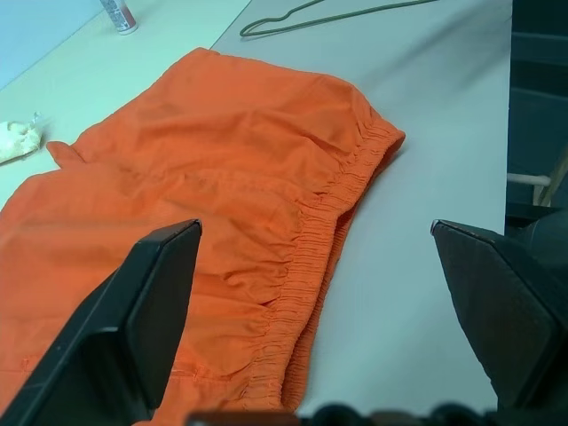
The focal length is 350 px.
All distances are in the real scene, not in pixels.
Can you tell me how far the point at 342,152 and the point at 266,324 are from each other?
0.473 feet

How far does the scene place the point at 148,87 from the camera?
0.46 metres

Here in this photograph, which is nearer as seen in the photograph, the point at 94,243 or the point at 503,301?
the point at 503,301

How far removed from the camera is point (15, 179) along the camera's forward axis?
410 millimetres

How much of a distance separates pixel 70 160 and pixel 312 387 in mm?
351

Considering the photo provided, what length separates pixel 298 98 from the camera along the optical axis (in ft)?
1.10

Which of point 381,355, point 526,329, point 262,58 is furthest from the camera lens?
point 262,58

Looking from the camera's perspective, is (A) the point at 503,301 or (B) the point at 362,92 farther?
(B) the point at 362,92

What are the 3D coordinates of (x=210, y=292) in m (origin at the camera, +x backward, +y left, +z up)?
(-0.229, 0.049, -0.051)

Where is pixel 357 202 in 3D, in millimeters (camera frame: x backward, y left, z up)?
(-256, -53, 8)

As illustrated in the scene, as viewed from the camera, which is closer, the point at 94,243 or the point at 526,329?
the point at 526,329

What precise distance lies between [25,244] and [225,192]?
189mm

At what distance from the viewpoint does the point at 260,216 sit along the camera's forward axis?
259 millimetres

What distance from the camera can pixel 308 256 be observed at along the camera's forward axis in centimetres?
22.8

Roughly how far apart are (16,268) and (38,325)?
0.07 meters

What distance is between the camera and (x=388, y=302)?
0.21 m

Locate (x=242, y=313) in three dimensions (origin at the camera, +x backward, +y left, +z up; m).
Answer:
(-0.218, 0.026, -0.062)

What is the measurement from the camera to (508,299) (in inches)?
2.73

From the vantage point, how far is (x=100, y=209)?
313 mm

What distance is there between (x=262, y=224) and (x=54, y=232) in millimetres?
195

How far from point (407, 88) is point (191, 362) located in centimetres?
29.2

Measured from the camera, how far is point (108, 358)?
0.06 metres

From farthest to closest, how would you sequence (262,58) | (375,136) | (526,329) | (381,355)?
1. (262,58)
2. (375,136)
3. (381,355)
4. (526,329)
